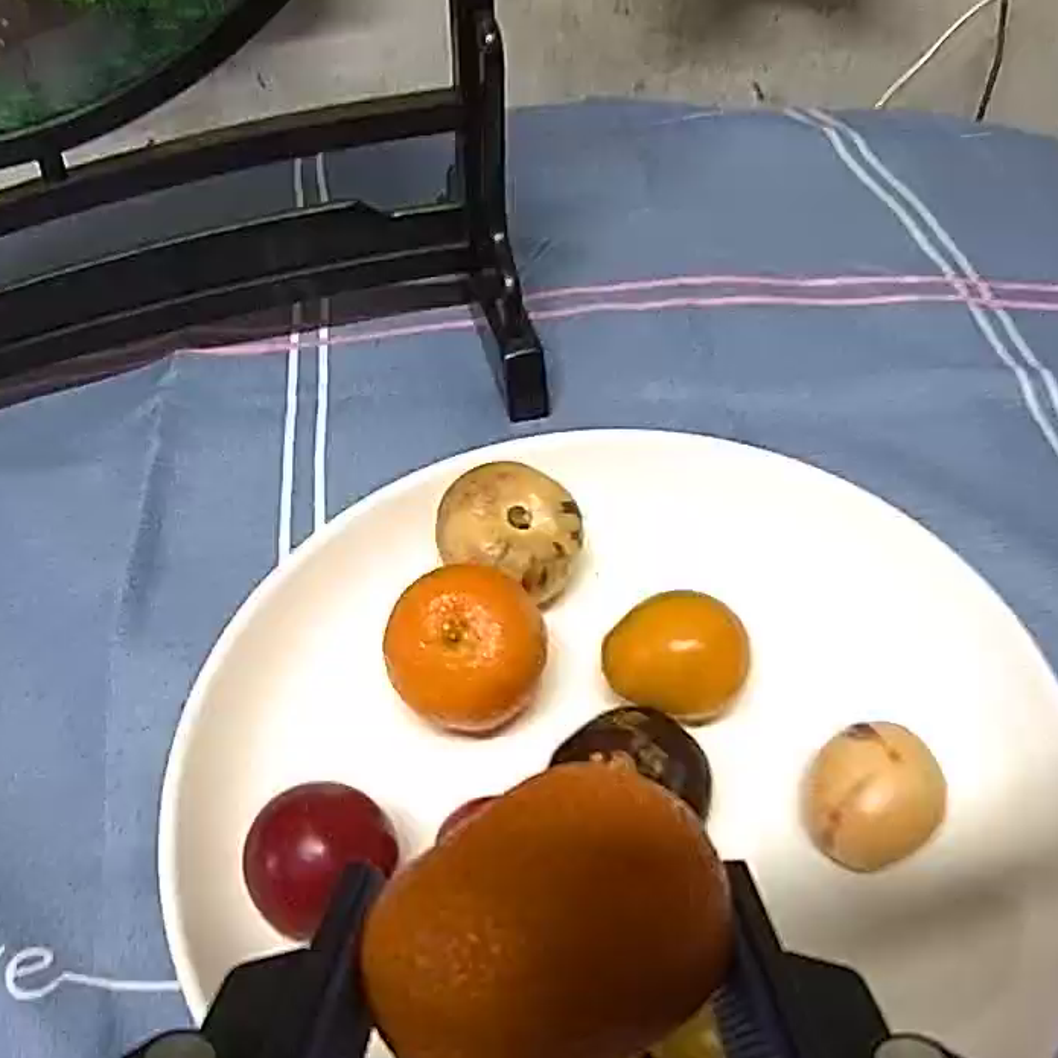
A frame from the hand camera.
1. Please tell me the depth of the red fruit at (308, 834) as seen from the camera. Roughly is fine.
21 cm
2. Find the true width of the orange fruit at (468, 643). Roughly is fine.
4 cm
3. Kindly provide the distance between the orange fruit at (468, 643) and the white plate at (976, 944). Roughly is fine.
16 cm
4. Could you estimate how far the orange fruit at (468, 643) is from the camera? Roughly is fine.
25 cm
